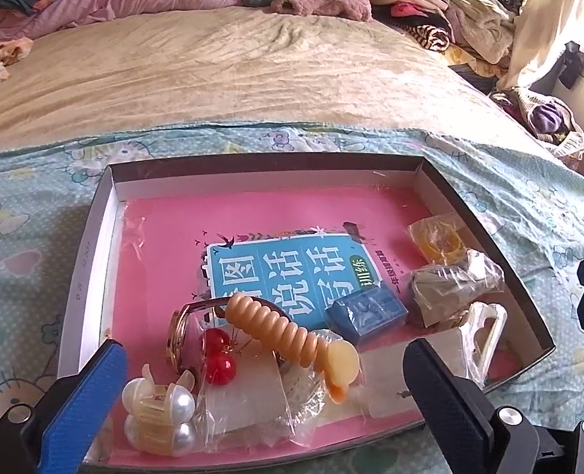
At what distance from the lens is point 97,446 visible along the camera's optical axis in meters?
0.133

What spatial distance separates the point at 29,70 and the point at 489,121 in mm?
1032

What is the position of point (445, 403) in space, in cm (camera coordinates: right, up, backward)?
(4.4, -4.5, -8.0)

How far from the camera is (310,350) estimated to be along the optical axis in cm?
15.3

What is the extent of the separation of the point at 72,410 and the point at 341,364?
0.116 m

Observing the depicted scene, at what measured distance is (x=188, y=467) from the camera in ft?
0.367

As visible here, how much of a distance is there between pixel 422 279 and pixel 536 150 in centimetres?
55.0

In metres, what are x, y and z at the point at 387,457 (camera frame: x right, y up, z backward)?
(0.056, -0.122, -0.157)

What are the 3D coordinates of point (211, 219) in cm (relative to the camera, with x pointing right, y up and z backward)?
(-6.3, 1.4, -26.5)

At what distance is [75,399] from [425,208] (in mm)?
323

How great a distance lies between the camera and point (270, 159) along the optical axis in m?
0.287

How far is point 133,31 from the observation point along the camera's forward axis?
785 millimetres

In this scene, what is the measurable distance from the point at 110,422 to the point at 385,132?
42.8 cm

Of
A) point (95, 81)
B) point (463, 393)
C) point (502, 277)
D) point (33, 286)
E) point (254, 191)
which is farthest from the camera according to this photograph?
point (95, 81)

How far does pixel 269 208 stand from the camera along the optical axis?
0.285 metres

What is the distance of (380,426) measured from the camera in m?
0.167

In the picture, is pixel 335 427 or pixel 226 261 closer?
pixel 335 427

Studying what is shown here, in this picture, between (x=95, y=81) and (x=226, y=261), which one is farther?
(x=95, y=81)

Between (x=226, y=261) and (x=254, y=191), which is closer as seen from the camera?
(x=226, y=261)

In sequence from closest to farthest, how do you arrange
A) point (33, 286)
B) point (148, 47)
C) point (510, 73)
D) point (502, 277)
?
point (33, 286) → point (502, 277) → point (148, 47) → point (510, 73)

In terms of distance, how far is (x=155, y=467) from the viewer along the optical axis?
108 mm

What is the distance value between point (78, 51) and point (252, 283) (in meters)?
0.825

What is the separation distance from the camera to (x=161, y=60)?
56.9 centimetres
